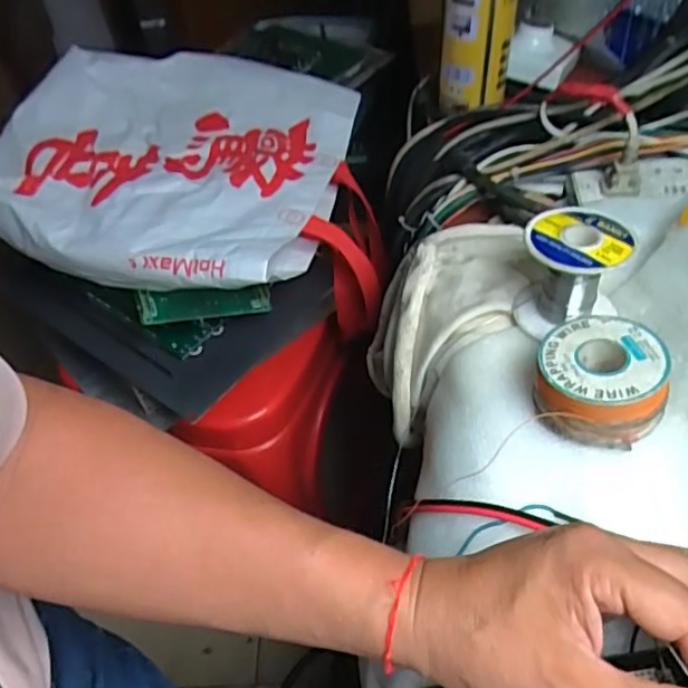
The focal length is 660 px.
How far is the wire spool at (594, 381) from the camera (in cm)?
37.6
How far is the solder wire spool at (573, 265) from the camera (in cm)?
42.1
